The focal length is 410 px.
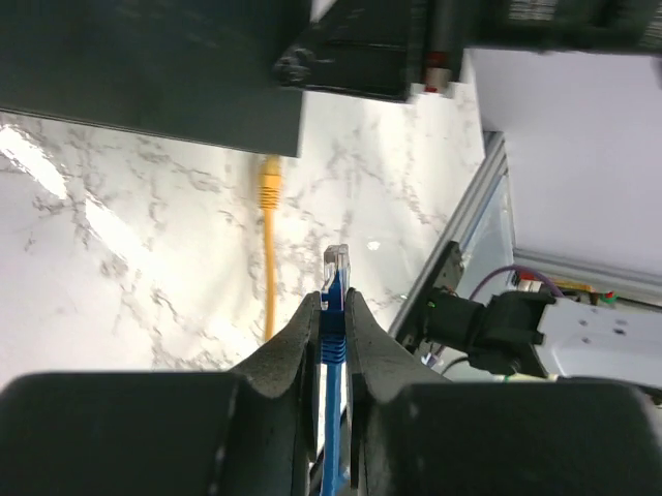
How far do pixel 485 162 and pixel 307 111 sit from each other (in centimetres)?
39.1

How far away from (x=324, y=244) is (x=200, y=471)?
302 millimetres

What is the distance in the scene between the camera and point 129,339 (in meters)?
0.22

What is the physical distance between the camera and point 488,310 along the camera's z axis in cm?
44.7

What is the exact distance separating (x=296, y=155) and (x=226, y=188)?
1.88 inches

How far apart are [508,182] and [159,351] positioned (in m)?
0.62

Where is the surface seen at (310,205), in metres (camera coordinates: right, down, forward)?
(-0.020, -0.034, 0.310)

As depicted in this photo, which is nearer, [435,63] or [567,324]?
[435,63]

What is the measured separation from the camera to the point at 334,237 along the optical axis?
0.34 meters

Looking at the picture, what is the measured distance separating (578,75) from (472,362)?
0.38 meters

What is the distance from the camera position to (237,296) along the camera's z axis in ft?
0.89

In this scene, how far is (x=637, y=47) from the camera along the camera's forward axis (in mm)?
179

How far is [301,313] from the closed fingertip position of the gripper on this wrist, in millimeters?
32

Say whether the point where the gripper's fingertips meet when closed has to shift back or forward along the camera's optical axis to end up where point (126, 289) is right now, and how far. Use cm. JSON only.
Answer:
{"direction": "forward", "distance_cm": 6.1}

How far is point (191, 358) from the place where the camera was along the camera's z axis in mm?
251

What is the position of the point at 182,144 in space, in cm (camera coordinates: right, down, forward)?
(-8.4, -5.7, 21.8)

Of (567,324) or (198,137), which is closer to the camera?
(198,137)

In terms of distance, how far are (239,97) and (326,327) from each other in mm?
136

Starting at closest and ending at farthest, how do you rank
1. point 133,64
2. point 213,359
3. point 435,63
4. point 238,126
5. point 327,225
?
point 133,64, point 435,63, point 238,126, point 213,359, point 327,225

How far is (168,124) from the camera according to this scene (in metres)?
0.18

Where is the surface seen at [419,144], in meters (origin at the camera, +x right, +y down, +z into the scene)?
(0.086, -0.111, 0.423)

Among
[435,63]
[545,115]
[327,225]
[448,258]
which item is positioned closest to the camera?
[435,63]

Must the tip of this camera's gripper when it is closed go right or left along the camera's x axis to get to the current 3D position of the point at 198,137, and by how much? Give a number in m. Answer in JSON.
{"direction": "left", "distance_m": 0.066}

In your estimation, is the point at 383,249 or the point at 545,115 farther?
the point at 545,115

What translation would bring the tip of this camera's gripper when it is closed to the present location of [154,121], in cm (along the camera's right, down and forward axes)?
(-7.9, -7.6, 2.9)

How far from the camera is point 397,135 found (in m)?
0.39

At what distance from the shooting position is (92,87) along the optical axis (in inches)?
6.18
